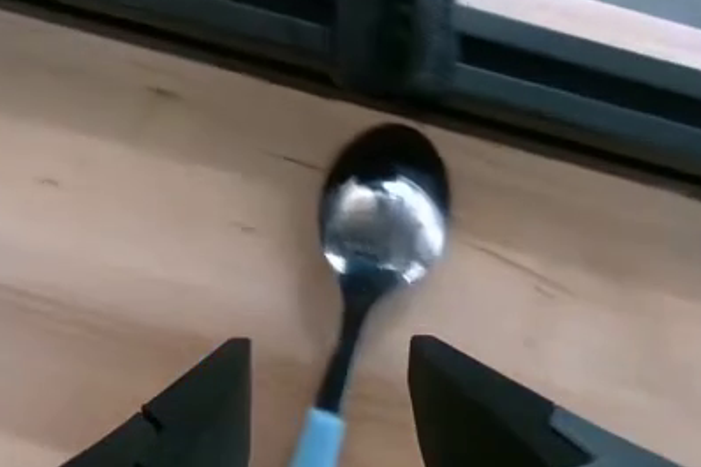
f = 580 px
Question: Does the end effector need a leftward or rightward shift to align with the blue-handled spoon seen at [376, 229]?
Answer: Right

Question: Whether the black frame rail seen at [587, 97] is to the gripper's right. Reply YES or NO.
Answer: YES

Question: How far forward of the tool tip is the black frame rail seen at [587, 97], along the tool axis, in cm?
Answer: ~3.3 centimeters

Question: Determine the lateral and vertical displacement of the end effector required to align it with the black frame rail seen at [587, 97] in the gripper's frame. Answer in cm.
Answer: Right by 5.6 centimeters and up by 4.6 centimeters

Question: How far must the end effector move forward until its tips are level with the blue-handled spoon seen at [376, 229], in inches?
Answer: ~1.1 inches

